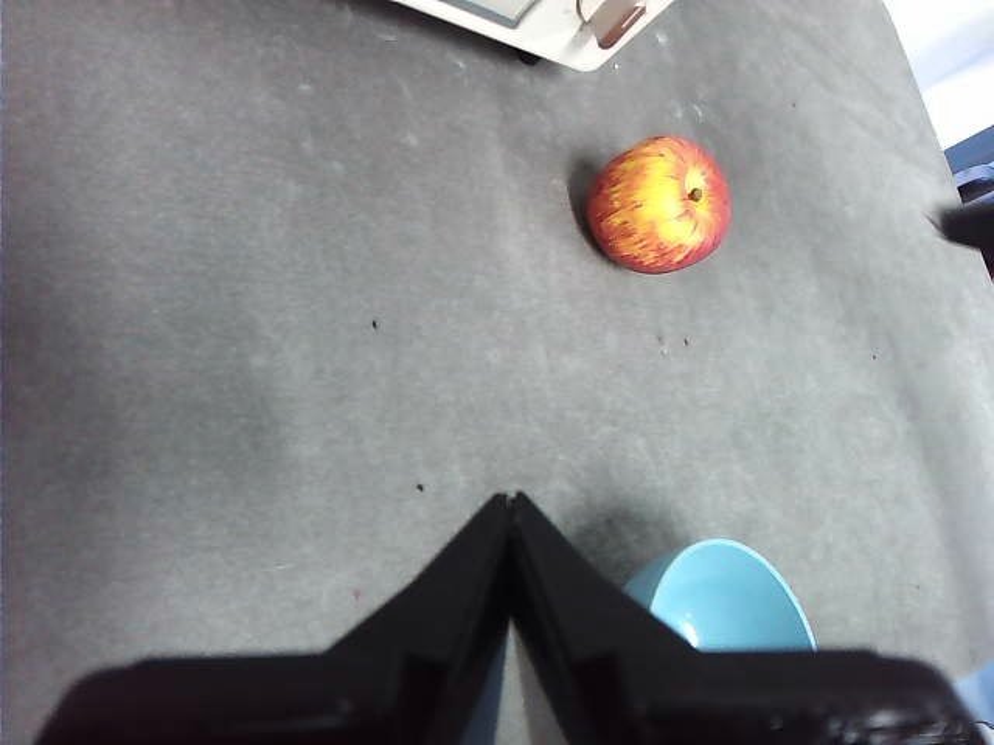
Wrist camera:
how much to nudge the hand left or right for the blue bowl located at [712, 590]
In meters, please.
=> Approximately 0.099 m to the right.
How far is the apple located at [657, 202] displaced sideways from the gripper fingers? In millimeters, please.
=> About 81 mm to the right, I think.
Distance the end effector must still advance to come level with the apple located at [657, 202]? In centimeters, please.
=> Close to 27.5 cm.
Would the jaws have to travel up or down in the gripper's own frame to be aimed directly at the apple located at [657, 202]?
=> Move up.
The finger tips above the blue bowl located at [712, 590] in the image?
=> Yes.
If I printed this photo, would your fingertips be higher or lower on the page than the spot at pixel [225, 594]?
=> In the photo, the fingertips appear higher than the spot at pixel [225, 594].
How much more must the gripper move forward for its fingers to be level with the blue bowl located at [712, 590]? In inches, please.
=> Approx. 6.7 in.
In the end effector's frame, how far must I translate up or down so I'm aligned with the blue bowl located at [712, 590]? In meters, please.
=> You'd move 0.148 m down.
